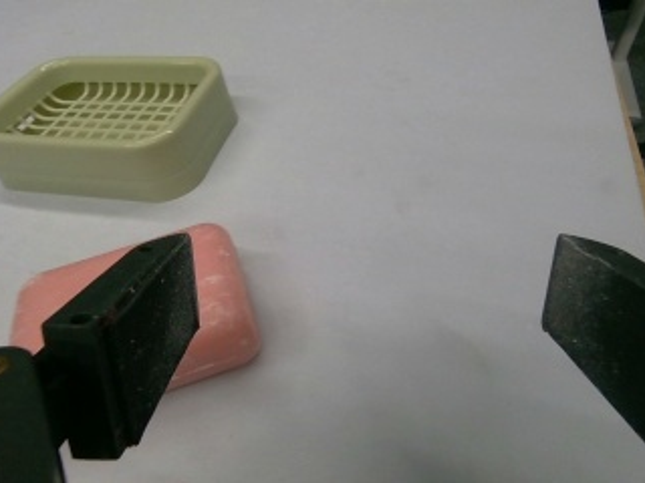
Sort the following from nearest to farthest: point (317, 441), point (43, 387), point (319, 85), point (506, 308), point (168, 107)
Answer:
point (43, 387)
point (317, 441)
point (506, 308)
point (168, 107)
point (319, 85)

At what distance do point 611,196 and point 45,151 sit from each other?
0.263 meters

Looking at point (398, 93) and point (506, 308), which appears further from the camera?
point (398, 93)

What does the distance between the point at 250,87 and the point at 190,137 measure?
0.286 feet

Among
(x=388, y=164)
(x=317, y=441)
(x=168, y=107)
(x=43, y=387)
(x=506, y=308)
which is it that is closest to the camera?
(x=43, y=387)

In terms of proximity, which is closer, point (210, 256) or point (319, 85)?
point (210, 256)

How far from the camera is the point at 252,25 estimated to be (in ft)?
1.140

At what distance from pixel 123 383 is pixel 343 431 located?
9.0 centimetres

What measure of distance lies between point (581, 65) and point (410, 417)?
239mm

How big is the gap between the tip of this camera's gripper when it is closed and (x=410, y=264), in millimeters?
71

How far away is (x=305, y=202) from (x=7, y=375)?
0.517 feet

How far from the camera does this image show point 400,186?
20.9 cm

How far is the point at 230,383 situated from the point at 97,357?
0.097 m

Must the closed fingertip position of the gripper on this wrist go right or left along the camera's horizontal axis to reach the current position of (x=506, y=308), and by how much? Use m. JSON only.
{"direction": "right", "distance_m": 0.057}

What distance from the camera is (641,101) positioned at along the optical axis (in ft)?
4.431

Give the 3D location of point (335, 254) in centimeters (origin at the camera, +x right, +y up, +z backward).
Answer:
(0.6, -0.6, -18.7)

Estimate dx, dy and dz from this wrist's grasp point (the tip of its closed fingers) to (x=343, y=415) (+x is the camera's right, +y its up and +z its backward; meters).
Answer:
(-0.005, -0.051, -0.031)

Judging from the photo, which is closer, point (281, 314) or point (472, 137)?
point (281, 314)

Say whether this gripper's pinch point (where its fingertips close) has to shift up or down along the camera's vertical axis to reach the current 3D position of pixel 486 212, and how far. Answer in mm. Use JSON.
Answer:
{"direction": "up", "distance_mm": 19}

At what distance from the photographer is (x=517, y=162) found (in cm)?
21.1

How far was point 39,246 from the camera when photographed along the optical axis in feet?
0.690

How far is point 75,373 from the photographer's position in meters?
0.064

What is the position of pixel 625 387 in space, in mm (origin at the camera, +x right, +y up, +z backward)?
(53, -25, -74)

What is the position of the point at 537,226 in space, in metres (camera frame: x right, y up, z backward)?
(0.092, 0.006, -0.184)

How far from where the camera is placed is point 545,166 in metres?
0.207

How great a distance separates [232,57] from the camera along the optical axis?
0.316 metres

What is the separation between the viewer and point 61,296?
15.0 cm
